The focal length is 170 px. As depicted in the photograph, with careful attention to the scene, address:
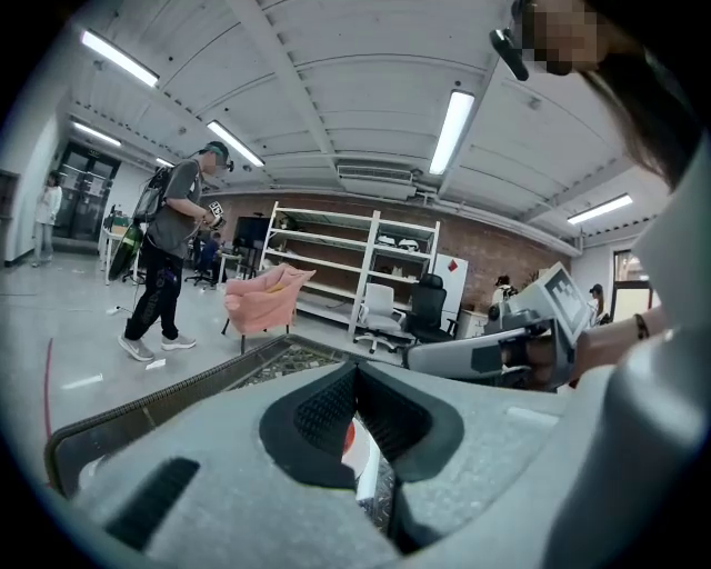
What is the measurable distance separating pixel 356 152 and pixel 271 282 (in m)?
2.539

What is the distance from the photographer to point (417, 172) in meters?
2.130

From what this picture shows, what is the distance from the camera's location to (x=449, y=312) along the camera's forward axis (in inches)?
96.91

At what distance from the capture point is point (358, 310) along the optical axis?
8.875ft

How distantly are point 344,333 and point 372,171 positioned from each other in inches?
110.07

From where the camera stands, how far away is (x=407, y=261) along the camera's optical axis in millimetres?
3183

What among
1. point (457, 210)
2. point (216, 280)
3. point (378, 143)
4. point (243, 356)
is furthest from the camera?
point (216, 280)

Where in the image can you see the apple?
(348, 439)

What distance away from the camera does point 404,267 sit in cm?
318.4

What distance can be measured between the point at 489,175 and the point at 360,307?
3095 millimetres

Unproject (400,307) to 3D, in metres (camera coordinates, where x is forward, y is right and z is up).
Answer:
(2.696, 0.738, -0.443)

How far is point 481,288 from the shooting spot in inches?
115.97

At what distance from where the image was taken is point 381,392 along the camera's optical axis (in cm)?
9.3

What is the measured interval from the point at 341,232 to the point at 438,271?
206.4 centimetres

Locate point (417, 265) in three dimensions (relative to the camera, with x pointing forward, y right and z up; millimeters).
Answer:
(3144, 1194, 302)

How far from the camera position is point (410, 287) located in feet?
10.110

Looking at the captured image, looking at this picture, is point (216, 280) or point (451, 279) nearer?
point (451, 279)

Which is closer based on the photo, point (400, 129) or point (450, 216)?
point (400, 129)
